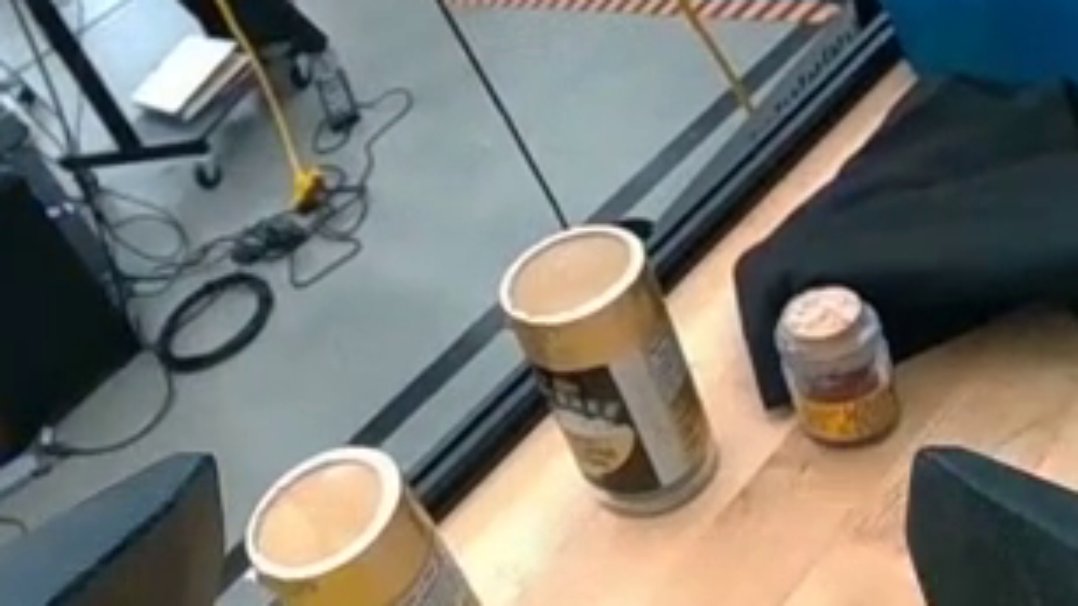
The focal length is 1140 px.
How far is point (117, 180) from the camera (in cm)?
348.5
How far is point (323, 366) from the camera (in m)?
2.267
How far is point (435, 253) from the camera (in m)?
2.419
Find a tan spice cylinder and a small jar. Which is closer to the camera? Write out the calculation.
Tan spice cylinder: at (351, 558), depth ~ 36.8 cm
Small jar: at (834, 352), depth ~ 43.8 cm
Depths: 36.8 < 43.8
Closer: tan spice cylinder
